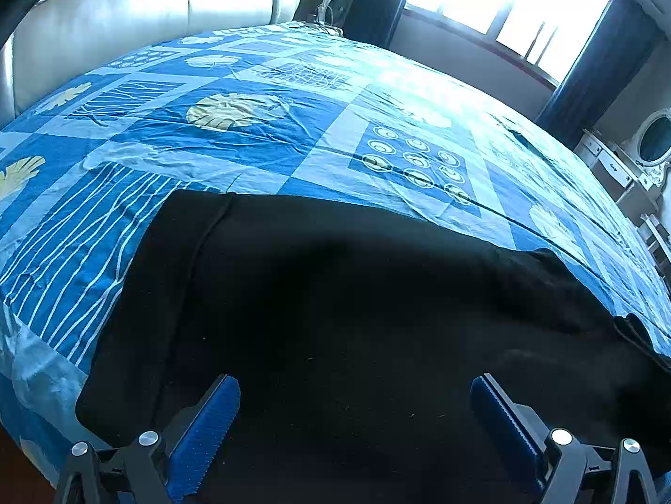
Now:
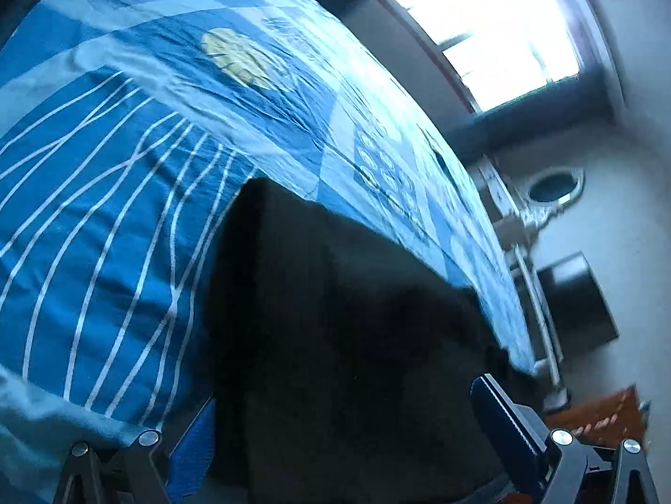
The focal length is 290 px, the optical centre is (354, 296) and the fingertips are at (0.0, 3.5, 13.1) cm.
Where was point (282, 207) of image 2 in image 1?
[182, 205]
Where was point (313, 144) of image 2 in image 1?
[296, 151]
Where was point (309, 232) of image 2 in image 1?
[200, 216]
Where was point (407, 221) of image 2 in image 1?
[437, 193]
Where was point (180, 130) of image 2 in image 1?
[147, 183]
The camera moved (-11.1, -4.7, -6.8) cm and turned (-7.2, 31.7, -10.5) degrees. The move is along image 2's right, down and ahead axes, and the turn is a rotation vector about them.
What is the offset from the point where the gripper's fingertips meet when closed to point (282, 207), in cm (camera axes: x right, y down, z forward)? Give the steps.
Match in image 1: (182, 205)
Lens distortion: too large to triangulate
Estimated depth ~ 12.9 cm
Right of the camera ~ -3.4 cm
Down from the camera ~ -4.2 cm
Offset = (right, down, depth) - fingertips = (-3.4, -4.2, 12.9) - (0.0, 3.5, 13.1) = (-3.4, -7.7, -0.2) cm
If I closed now, would that point be between the fingertips? no
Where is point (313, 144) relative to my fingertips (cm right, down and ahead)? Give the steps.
Match in image 1: (296, 151)
Lens distortion: large, but it mostly cancels out here
Without the rotation = (296, 151) rotated by (7.2, -31.7, 10.5) degrees = (117, 14)
Shift in x = 117 - 313 = -196 px
Pixels from centre = 117 - 354 = -237 px
Depth = (focal length * move right - pixels from centre * move ahead) / shift = (290 * (-11.1) - (-237) * (-6.8)) / (-196) = (-3219 - 1611.6) / (-196) = -4830.6 / (-196) = 24.6 cm
Right of the camera ~ -3.9 cm
Down from the camera ~ -14.4 cm
Offset = (right, down, depth) - fingertips = (-3.9, -14.4, 24.6) - (0.0, 3.5, 13.1) = (-3.9, -17.9, 11.5) cm
If I closed now, would that point be between the fingertips? no
